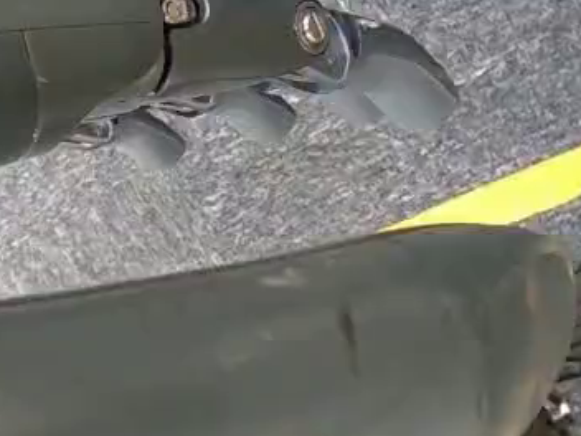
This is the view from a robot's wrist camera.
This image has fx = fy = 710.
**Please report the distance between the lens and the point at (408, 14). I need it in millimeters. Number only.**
612

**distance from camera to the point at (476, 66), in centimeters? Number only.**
60

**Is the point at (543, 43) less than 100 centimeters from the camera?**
yes

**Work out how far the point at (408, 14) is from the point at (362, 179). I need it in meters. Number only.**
0.15

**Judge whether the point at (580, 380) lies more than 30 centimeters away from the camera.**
yes

